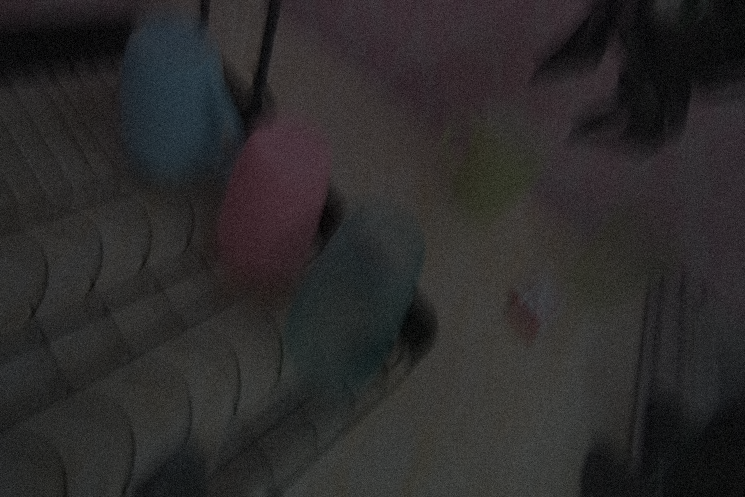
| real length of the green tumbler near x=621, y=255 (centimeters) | 11.5 |
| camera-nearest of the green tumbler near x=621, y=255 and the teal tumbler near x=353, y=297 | teal tumbler |
